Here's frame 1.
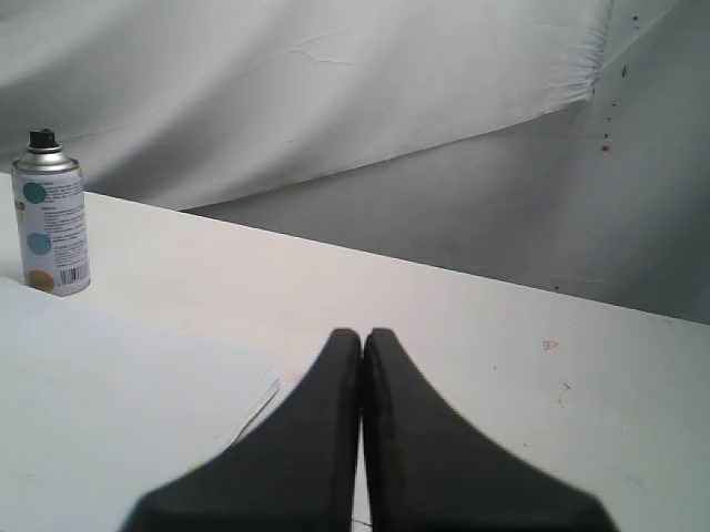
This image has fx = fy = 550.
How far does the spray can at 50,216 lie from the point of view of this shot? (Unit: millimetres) Around 559 mm
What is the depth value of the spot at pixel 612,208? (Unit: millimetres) Around 892 mm
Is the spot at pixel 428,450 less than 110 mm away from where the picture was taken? Yes
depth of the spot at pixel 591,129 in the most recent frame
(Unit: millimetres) Around 852 mm
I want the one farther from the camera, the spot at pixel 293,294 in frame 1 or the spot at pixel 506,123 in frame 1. The spot at pixel 506,123 in frame 1
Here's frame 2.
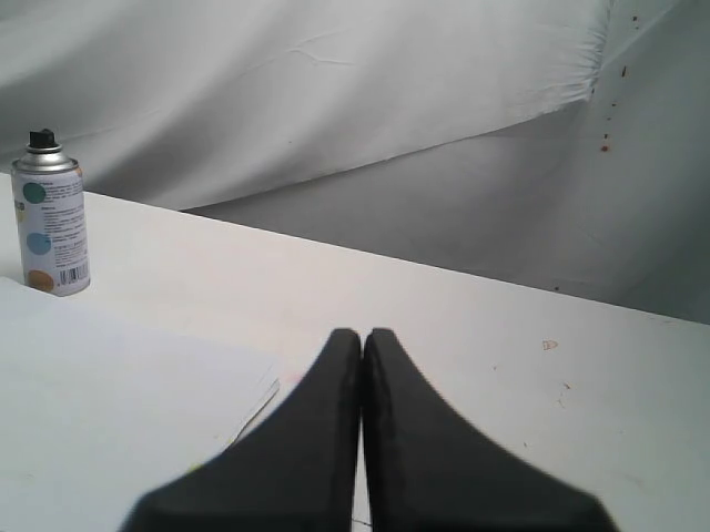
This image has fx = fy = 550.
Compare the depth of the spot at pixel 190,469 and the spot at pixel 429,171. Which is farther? The spot at pixel 429,171
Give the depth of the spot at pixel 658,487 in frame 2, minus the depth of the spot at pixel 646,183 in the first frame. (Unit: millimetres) -455 mm
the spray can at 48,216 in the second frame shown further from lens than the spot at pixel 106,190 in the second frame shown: No
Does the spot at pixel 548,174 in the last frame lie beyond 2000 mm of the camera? No
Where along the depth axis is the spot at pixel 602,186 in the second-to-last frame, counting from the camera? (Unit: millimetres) Around 881 mm
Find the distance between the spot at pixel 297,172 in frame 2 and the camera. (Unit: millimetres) Around 997 mm
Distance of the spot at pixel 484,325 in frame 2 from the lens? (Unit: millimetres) Around 611 mm
